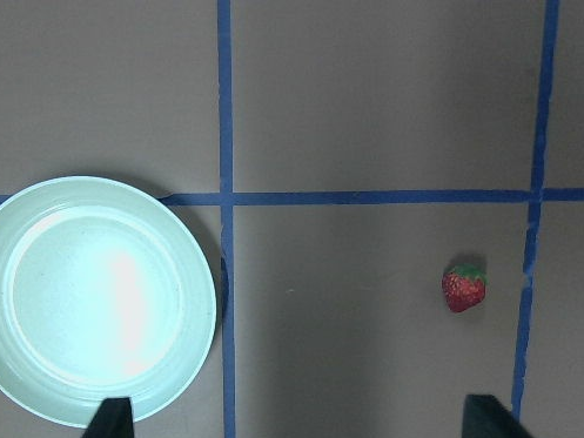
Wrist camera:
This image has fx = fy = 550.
Input: Gust hitting the strawberry seen at (463, 284) on its centre-facing side: would it move left or right in the photo?
(A) left (B) right
Output: B
Input: Turning the photo 90 degrees so its left edge becomes the bottom, would the strawberry seen at (463, 284) be above or below the gripper?
(A) above (B) below
Output: A
